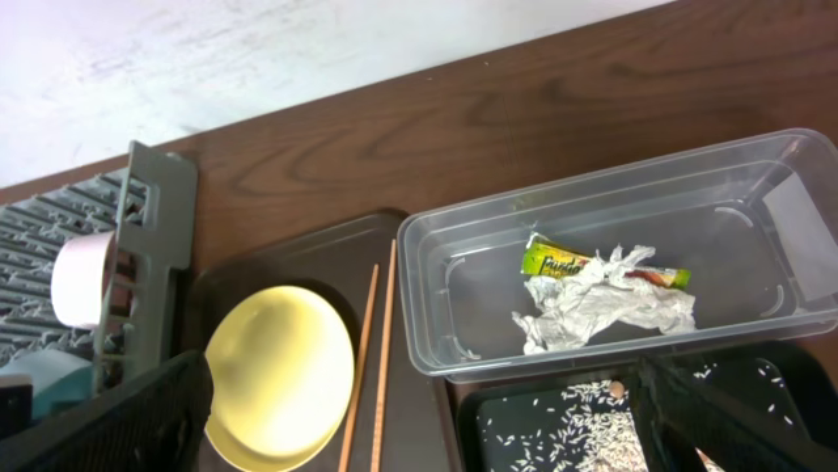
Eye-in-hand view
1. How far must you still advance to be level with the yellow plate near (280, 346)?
11.8 in.
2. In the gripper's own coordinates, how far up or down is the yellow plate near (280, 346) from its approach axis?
9.2 in down.
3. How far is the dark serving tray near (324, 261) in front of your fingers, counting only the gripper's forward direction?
14.2 in.
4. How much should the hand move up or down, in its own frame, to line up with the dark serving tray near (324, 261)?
6.3 in down.
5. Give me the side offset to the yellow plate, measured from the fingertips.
5.9 in left.
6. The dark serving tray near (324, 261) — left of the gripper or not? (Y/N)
Y.
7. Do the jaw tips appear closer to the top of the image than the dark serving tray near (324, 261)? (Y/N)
N.
